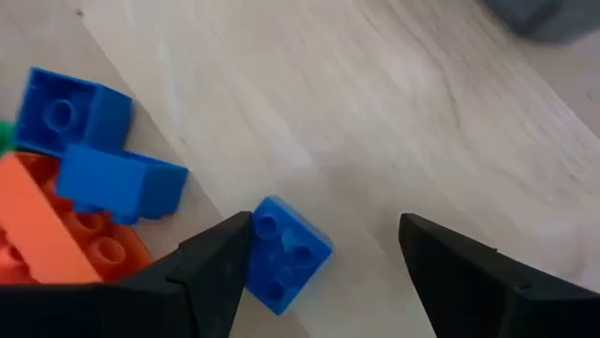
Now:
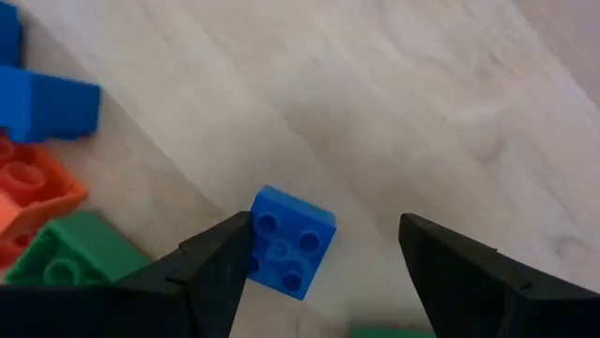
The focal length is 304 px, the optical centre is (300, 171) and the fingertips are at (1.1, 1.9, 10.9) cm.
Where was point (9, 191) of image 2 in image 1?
[95, 264]
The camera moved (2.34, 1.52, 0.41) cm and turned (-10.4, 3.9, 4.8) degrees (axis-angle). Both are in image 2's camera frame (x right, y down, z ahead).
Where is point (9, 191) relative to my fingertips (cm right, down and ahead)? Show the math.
In image 1: (95, 264)
Lens distortion: small
Corrected for the turn = (95, 264) rotated by (10.4, -3.9, -4.8) degrees = (80, 227)
Disparity in x = 80 − 9 = 71 px
Pixels from centre = 80 − 300 = -220 px
Depth = (focal length × move right − pixels from centre × move ahead) / disparity = (304 × 2.34 − (-220) × 0.41) / 71 = (711.36 − (-90.2)) / 71 = 801.56 / 71 = 11.3 cm
Right of the camera ≈ -11.0 cm
Down from the camera ≈ 0.8 cm
Offset = (right, down, depth) − fingertips = (-11.0, 0.8, 11.3) − (1.1, 1.9, 10.9) = (-12.1, -1.1, 0.4) cm
Between the fingers? no
